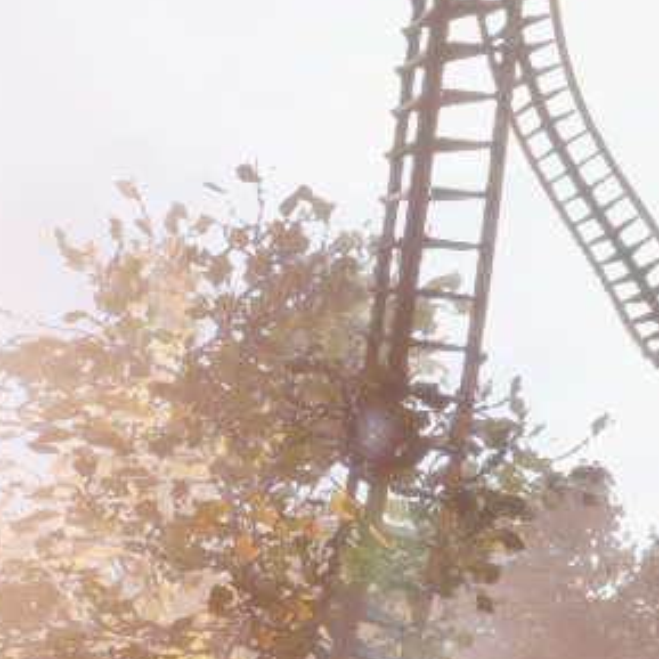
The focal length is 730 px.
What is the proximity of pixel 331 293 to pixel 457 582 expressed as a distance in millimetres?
7628

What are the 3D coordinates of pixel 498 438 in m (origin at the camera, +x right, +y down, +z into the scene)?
(3.42, 2.23, 14.46)

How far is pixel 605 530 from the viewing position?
65.1m

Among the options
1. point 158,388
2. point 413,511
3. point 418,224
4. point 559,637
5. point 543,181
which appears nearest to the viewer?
point 418,224

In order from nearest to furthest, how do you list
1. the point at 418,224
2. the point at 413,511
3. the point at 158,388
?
the point at 418,224 < the point at 158,388 < the point at 413,511

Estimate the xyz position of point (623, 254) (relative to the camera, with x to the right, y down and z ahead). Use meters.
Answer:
(9.56, -2.40, 23.32)

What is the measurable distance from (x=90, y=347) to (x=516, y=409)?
9.99 metres

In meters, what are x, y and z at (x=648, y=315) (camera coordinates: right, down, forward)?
(9.74, -0.38, 21.76)

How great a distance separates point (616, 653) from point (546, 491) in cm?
5064

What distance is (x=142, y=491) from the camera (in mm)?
12113

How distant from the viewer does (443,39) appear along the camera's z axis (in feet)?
43.3

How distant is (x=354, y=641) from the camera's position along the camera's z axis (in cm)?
1424

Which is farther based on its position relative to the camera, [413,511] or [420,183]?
[413,511]

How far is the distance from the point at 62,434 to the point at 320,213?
25.8 feet

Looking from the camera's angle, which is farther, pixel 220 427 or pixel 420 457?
pixel 220 427

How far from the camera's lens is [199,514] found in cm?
1196

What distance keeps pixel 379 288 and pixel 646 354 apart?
10087mm

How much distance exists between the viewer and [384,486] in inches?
513

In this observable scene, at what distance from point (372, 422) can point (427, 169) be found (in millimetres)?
4581

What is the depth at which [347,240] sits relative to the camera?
20.1 m

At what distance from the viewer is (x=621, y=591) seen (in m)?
57.3

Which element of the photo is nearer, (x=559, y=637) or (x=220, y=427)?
(x=220, y=427)

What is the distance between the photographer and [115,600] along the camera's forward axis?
14560 mm
